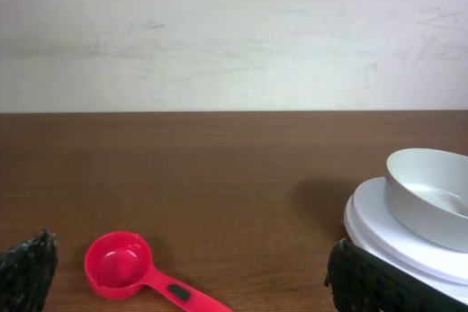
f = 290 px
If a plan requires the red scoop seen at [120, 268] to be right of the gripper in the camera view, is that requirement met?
No.
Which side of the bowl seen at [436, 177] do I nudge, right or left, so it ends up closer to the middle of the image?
Right.
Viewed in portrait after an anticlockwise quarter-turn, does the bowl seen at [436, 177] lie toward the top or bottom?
Top.
